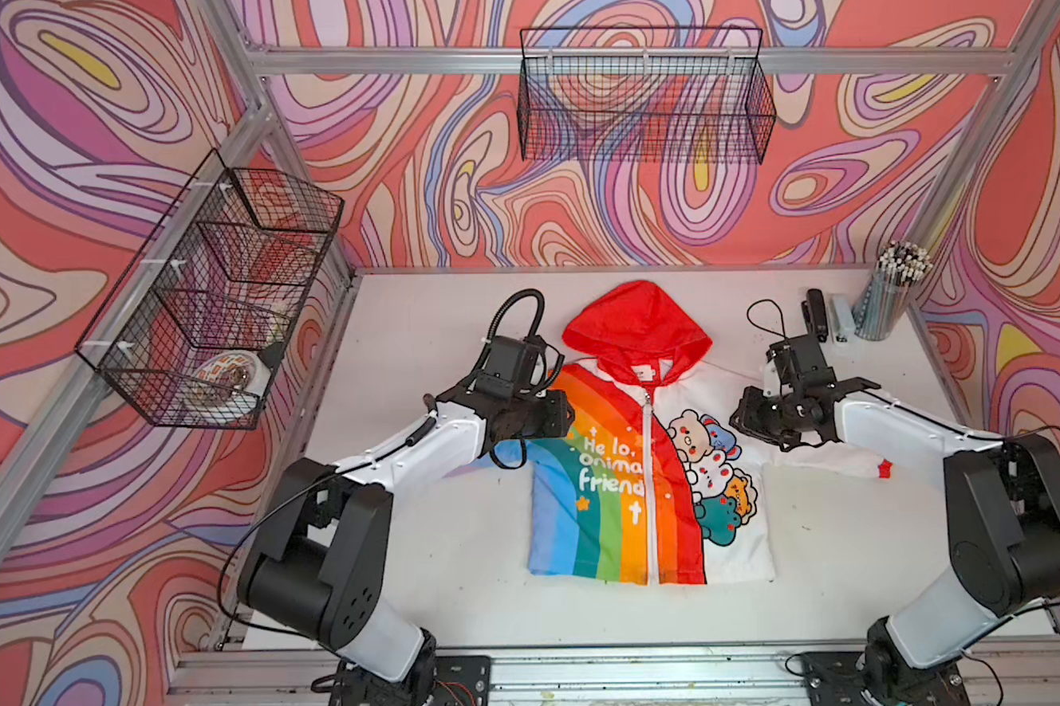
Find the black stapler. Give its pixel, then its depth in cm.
(816, 317), 110.1 cm
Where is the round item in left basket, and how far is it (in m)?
(225, 377), 0.748 m
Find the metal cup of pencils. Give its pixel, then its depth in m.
(880, 305), 1.046 m
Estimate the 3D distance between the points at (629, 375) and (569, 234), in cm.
35.1
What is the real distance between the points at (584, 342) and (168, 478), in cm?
63.7
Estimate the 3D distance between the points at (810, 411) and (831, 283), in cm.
61.6
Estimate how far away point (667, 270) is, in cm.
126.0
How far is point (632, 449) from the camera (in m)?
0.965
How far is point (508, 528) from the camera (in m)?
0.904
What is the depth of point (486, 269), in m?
1.257
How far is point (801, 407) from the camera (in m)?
0.712
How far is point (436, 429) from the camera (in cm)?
58.7
